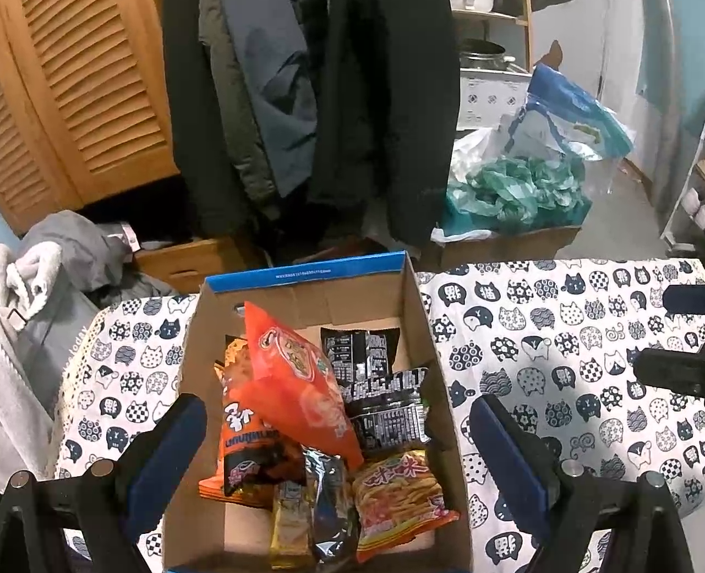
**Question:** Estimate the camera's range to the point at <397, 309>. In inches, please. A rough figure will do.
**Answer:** 16 inches

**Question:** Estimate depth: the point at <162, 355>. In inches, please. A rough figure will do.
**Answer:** 17 inches

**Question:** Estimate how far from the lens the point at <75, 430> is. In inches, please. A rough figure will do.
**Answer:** 13 inches

